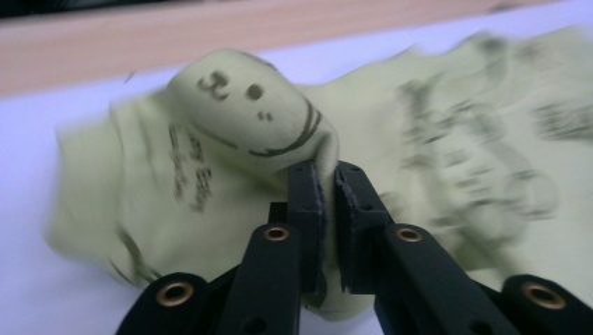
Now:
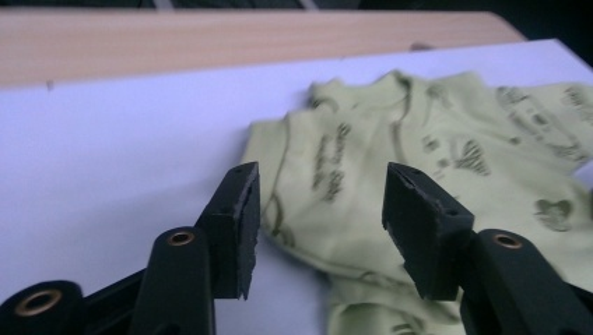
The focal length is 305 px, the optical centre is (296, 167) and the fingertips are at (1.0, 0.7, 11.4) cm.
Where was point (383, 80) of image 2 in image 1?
[464, 46]
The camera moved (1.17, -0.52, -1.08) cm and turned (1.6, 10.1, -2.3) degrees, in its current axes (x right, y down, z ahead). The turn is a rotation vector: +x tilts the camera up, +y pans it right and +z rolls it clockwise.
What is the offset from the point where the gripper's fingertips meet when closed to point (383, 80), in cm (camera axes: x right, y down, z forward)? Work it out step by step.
Same point in image 1: (464, 46)
Lens distortion: small
Without the rotation = (464, 46) rotated by (-1.6, -10.1, 2.3) degrees = (402, 70)
Parallax in x = 402 − 383 = 19 px
Pixels from centre = 402 − 296 = 106 px
Depth = (focal length × move right − pixels from centre × move ahead) / parallax = (305 × 1.17 − 106 × (-1.08)) / 19 = (356.85 − (-114.48)) / 19 = 471.33 / 19 = 24.8 cm
Right of the camera = (x − centre x) × depth / focal length = (383 − 296) × 24.8 / 305 = 7.1 cm
Down from the camera = (y − centre y) × depth / focal length = (80 − 167) × 24.8 / 305 = -7.1 cm
From the fingertips = (right, down, depth) − fingertips = (7.1, -7.1, 24.8) − (1.0, 0.7, 11.4) = (6.1, -7.8, 13.4) cm
Between the fingers? no
